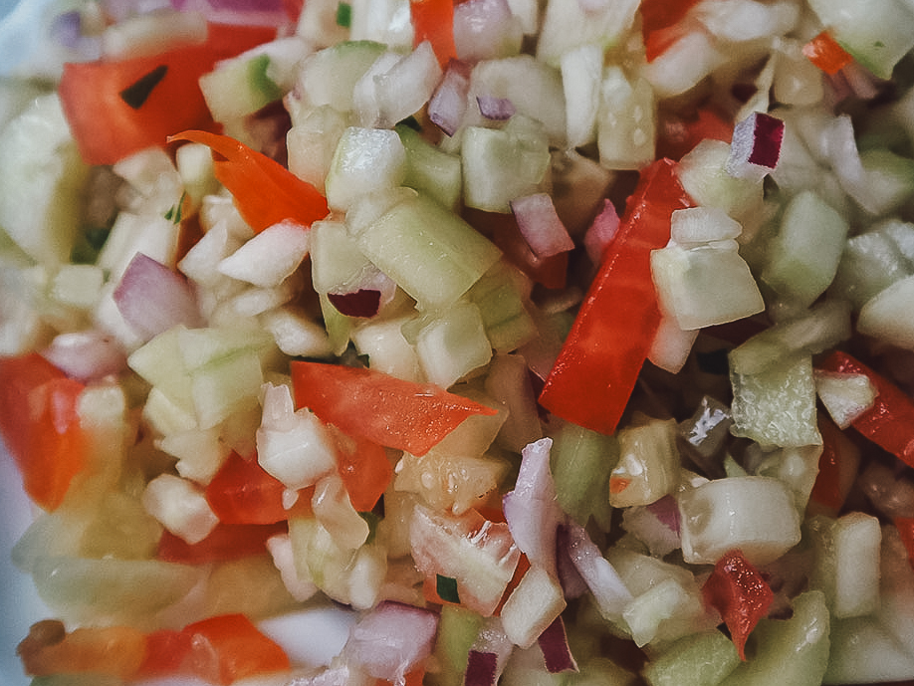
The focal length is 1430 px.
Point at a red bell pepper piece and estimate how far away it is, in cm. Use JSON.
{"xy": [617, 313], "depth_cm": 20.0}
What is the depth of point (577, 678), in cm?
19.8
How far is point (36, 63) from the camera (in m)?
0.242
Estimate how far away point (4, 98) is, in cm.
23.7
